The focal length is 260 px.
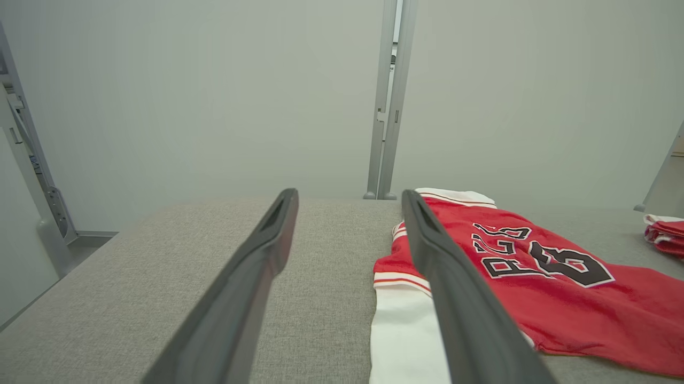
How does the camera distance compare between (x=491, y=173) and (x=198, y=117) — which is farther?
(x=491, y=173)

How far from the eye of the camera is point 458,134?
2.549 ft

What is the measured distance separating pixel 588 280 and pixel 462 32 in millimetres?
639

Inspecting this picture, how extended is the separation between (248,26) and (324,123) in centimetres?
31.1

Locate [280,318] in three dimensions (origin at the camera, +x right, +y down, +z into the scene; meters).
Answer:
(-0.059, 0.134, 0.253)

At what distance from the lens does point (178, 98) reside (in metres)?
0.714

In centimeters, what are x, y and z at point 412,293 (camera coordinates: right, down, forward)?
(7.3, 11.3, 26.5)

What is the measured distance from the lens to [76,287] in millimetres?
289

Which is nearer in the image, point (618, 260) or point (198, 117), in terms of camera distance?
point (618, 260)

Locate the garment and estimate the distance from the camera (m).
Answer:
[561, 282], 0.269 m

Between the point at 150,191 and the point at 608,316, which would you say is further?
the point at 150,191

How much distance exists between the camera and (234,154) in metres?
0.782

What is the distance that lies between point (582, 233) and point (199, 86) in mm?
912

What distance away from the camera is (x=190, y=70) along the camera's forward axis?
68.8 centimetres

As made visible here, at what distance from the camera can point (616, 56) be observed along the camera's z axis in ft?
2.280

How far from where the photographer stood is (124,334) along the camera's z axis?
0.233m

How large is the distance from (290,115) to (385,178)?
1.140ft

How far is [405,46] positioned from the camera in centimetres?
68.3
